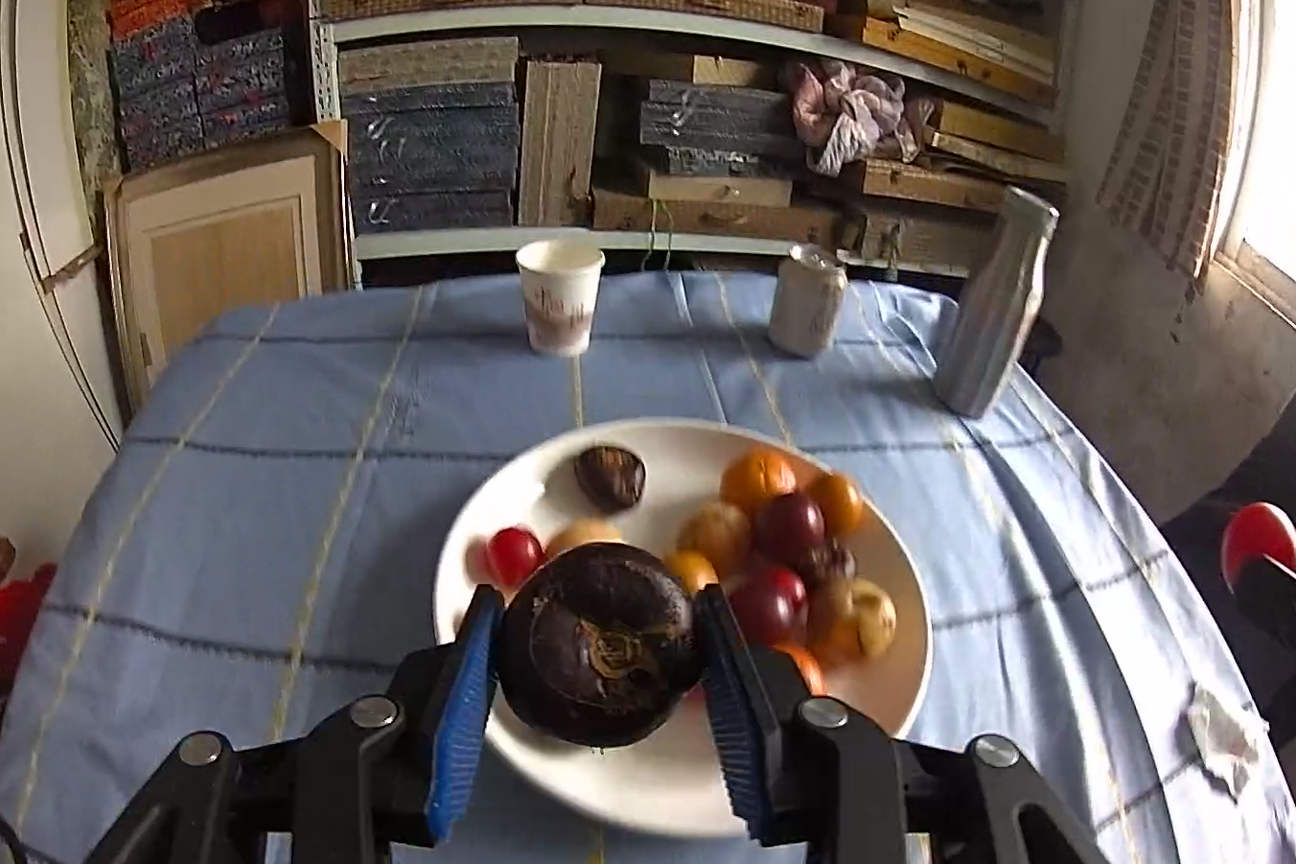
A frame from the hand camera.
1. In relation to the tall silvery bottle, is the white plate near x=660, y=782 right or left in the image?
A. left
B. right
A
2. To reach the tall silvery bottle, which way would the paper cup need to slide across the image, right or left?
A. right
B. left
A
3. to bring the tall silvery bottle to the dark brown fruit near x=596, y=662, closer to camera or farther from camera?
A. closer
B. farther
A
4. Hey, quick question: would the paper cup be narrow enough for the gripper if the fingers open to 14 cm?
A. No
B. Yes
B
